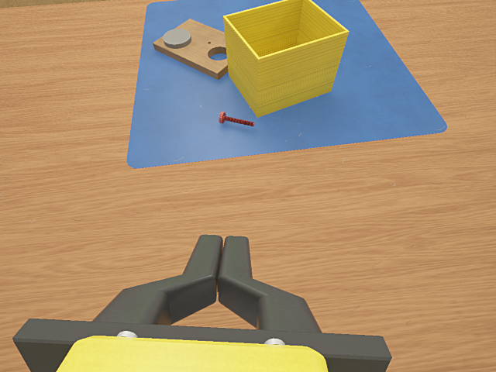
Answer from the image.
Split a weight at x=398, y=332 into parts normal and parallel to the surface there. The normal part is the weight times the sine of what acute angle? 90°
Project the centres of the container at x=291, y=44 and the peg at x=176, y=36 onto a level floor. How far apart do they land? 0.177 m
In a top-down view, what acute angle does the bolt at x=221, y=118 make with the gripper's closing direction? 15°
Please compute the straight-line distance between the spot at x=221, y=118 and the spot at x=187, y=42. 0.167 m
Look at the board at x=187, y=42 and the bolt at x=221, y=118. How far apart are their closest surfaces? 0.075 m
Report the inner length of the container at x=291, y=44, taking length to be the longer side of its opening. 0.107 m
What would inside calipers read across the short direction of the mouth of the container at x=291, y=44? 0.089 m
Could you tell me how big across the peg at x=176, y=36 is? 0.043 m
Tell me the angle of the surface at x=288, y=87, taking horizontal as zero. 90°
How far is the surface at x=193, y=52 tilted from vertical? 90°
